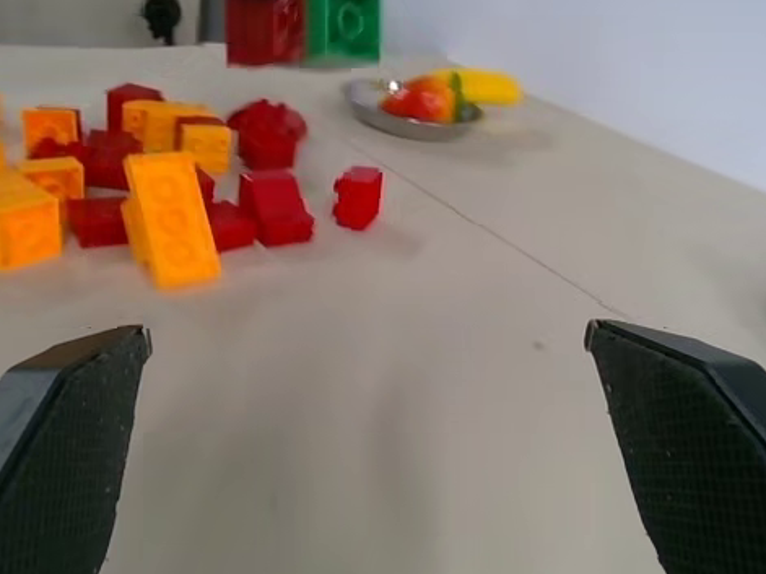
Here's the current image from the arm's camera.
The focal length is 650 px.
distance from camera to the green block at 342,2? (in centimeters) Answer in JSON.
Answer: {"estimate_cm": 28.1}
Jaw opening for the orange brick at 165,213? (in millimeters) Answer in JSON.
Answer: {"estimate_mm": 38}
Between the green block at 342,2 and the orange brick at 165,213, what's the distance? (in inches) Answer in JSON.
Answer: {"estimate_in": 5.1}
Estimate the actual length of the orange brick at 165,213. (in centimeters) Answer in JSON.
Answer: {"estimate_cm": 6.7}
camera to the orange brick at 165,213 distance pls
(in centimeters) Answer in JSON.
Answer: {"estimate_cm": 31.7}
